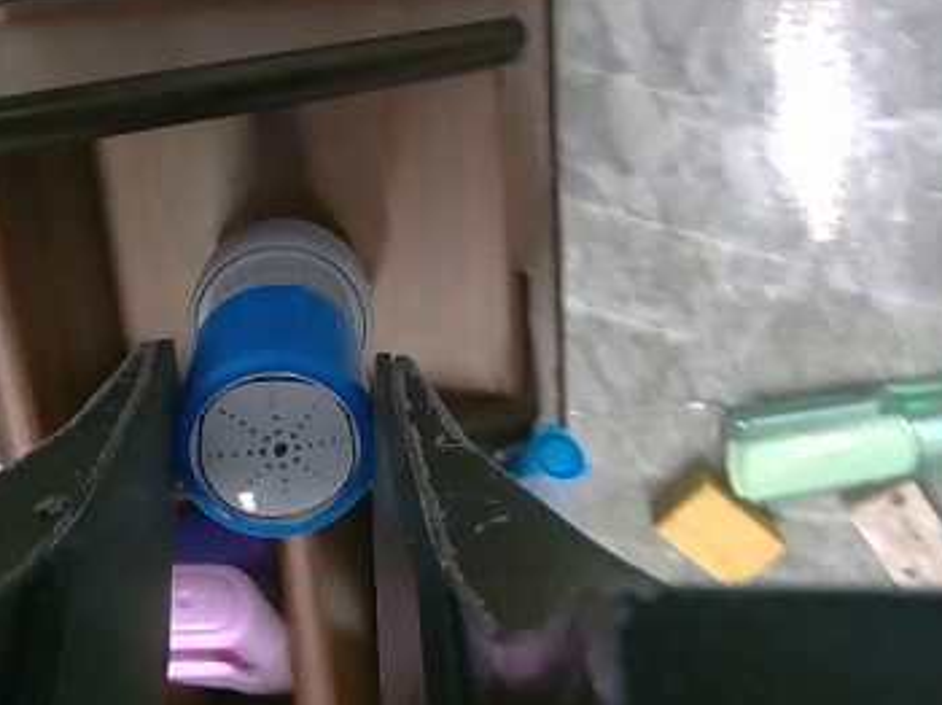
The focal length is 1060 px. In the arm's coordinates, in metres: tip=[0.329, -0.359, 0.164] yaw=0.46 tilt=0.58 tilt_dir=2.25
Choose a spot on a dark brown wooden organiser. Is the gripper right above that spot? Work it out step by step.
Dark brown wooden organiser: at (402, 176)
Spot straight below the gripper: (288, 374)
Gap right in the picture ~ 0.010 m
Gap up in the picture ~ 0.014 m
Picture right, in the arm's axes = (cos(yaw), sin(yaw)) = (cos(0.46), sin(0.46)) = (0.896, 0.444)
Picture up, in the arm's axes = (-sin(yaw), cos(yaw)) = (-0.444, 0.896)
Move = gap right * picture right + gap up * picture up = 0.010 * (0.896, 0.444) + 0.014 * (-0.444, 0.896) = (0.003, 0.017) m
Goal = tip + move = (0.329, -0.359) + (0.003, 0.017) = (0.332, -0.342) m
Distance to move = sqrt(0.003**2 + 0.017**2) = 0.017 m
Lined up (within 0.02 m)? 0.017 < 0.02, so yes
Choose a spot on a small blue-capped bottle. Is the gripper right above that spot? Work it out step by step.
Small blue-capped bottle: at (273, 448)
Spot straight below the gripper: (288, 374)
Gap right in the picture ~ 0.002 m
Gap up in the picture ~ -0.003 m
Picture right, in the arm's axes = (cos(yaw), sin(yaw)) = (cos(0.46), sin(0.46)) = (0.896, 0.444)
Picture up, in the arm's axes = (-sin(yaw), cos(yaw)) = (-0.444, 0.896)
Move = gap right * picture right + gap up * picture up = 0.002 * (0.896, 0.444) + (-0.003) * (-0.444, 0.896) = (0.003, -0.002) m
Goal = tip + move = (0.329, -0.359) + (0.003, -0.002) = (0.332, -0.361) m
Distance to move = sqrt(0.003**2 + (-0.002)**2) = 0.004 m
Lined up (within 0.02 m)? 0.004 < 0.02, so yes
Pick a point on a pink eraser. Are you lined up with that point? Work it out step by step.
Pink eraser: at (219, 636)
Spot straight below the gripper: (288, 374)
Gap right in the picture ~ -0.015 m
Gap up in the picture ~ -0.058 m
Picture right, in the arm's axes = (cos(yaw), sin(yaw)) = (cos(0.46), sin(0.46)) = (0.896, 0.444)
Picture up, in the arm's axes = (-sin(yaw), cos(yaw)) = (-0.444, 0.896)
Move = gap right * picture right + gap up * picture up = -0.015 * (0.896, 0.444) + (-0.058) * (-0.444, 0.896) = (0.012, -0.059) m
Goal = tip + move = (0.329, -0.359) + (0.012, -0.059) = (0.341, -0.418) m
Distance to move = sqrt(0.012**2 + (-0.059)**2) = 0.060 m
Lined up (within 0.02 m)? 0.060 >= 0.02, so no
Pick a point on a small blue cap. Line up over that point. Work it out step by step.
Small blue cap: at (550, 456)
Spot straight below the gripper: (288, 374)
Gap right in the picture ~ 0.041 m
Gap up in the picture ~ -0.038 m
Picture right, in the arm's axes = (cos(yaw), sin(yaw)) = (cos(0.46), sin(0.46)) = (0.896, 0.444)
Picture up, in the arm's axes = (-sin(yaw), cos(yaw)) = (-0.444, 0.896)
Move = gap right * picture right + gap up * picture up = 0.041 * (0.896, 0.444) + (-0.038) * (-0.444, 0.896) = (0.054, -0.016) m
Goal = tip + move = (0.329, -0.359) + (0.054, -0.016) = (0.383, -0.375) m
Distance to move = sqrt(0.054**2 + (-0.016)**2) = 0.056 m
Already lined up (within 0.02 m)? 0.056 >= 0.02, so no
